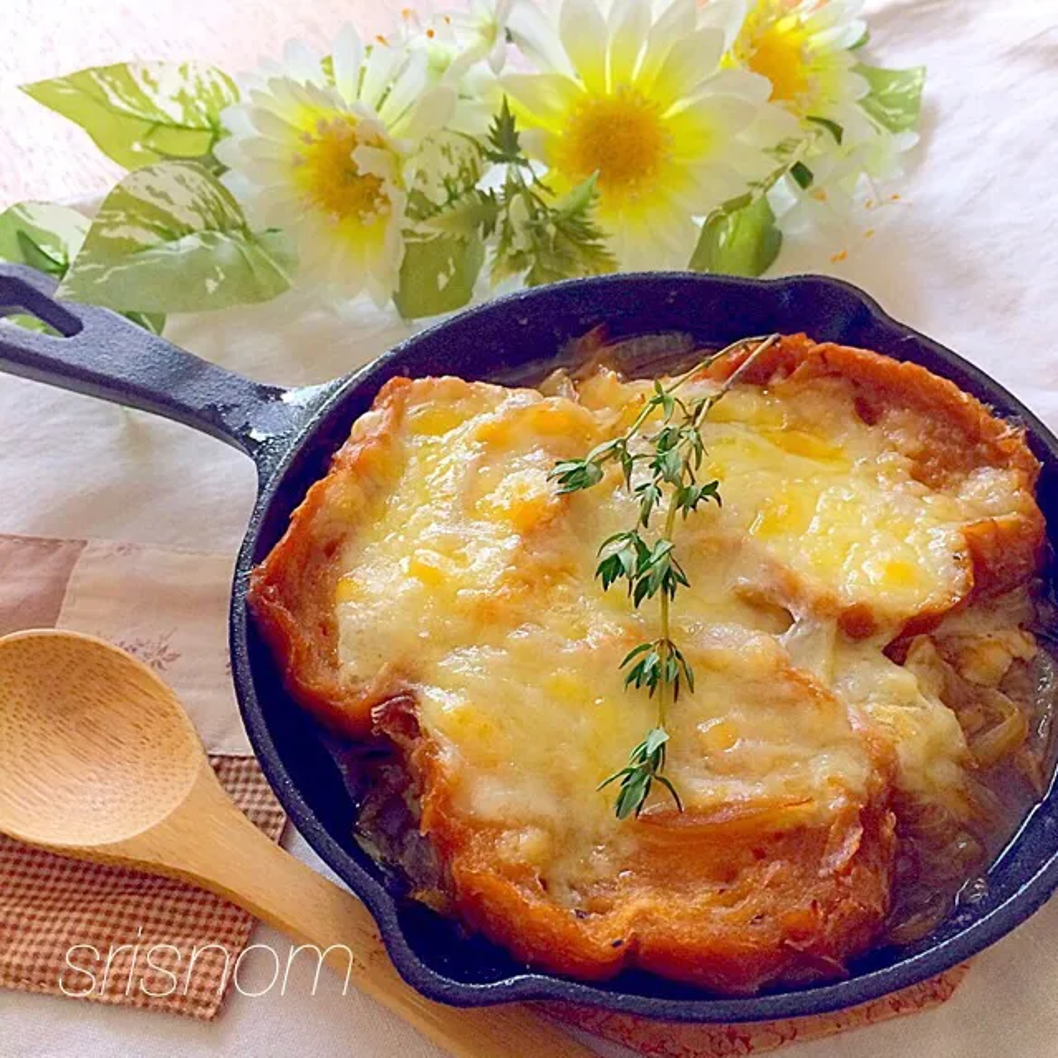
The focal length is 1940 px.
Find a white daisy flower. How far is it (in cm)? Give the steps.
Location: (336, 156)
Edge pixels: (323, 285), (350, 27)
Size in the image = √((350 - 323)² + (285 - 27)²) = 259 px
Real size ≈ 6.3 cm
Depth = focal length × real size / size in the image = 1940 × 6.3 / 259 = 47.2 cm
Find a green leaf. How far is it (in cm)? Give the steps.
Location: (174, 247)
Edge pixels: (83, 245), (288, 250)
Size in the image = √((288 - 83)² + (250 - 245)²) = 205 px
Real size ≈ 5.0 cm
Depth = focal length × real size / size in the image = 1940 × 5.0 / 205 = 47.3 cm
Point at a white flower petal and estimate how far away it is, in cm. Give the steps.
Location: (711, 123)
Edge pixels: (676, 136), (755, 105)
Size in the image = √((755 - 676)² + (136 - 105)²) = 85 px
Real size ≈ 2.1 cm
Depth = focal length × real size / size in the image = 1940 × 2.1 / 85 = 47.9 cm
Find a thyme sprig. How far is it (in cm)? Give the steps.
Location: (656, 553)
Edge pixels: (629, 815), (676, 378)
Size in the image = √((676 - 629)² + (815 - 378)²) = 440 px
Real size ≈ 8.5 cm
Depth = focal length × real size / size in the image = 1940 × 8.5 / 440 = 37.5 cm
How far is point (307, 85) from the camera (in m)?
0.456
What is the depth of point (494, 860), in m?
0.357
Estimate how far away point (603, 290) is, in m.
0.435
